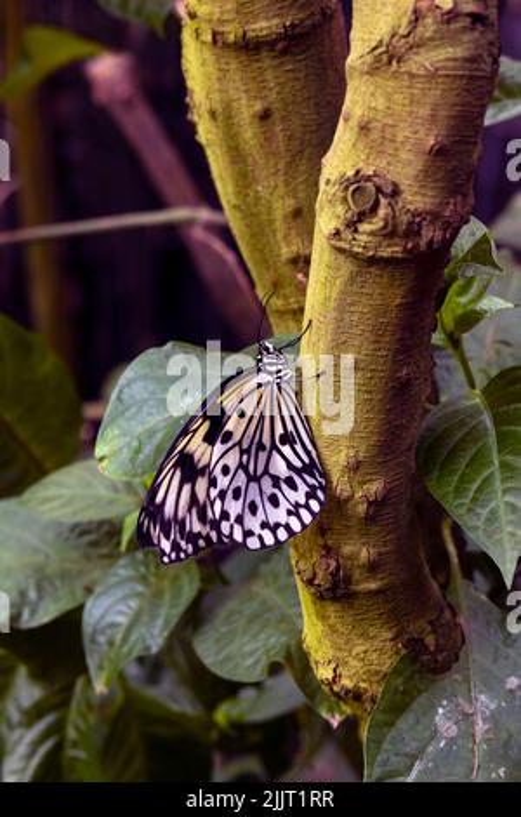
Q: Between the green leaf at (160, 404) and the butterfly at (237, 468), what's the distance in centimeters? Roughly is fine.
A: 3 cm.
Q: Does the butterfly at (237, 468) measure less than 9 cm from side to side? True or false?
A: True.
Q: How far off is the green leaf at (160, 404) from whoever took this picture in centimeters? Roughly is fine.
A: 52 cm.
Q: I'd like the distance from the camera to the butterfly at (237, 468). Report lengths in centimeters. Roughly is fine.
A: 51 cm.
Q: how long the butterfly at (237, 468) in real life
Report lengths in centimeters. Roughly is fine.
A: 8 cm.
